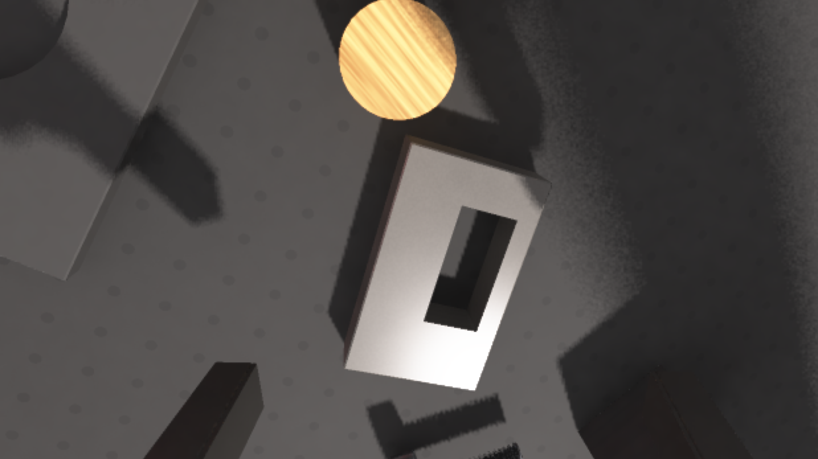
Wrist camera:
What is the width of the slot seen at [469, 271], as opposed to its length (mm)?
19
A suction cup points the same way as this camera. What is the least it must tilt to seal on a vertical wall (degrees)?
70
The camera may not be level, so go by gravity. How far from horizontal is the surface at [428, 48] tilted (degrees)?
0
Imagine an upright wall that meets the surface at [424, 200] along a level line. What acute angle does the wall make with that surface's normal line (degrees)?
0
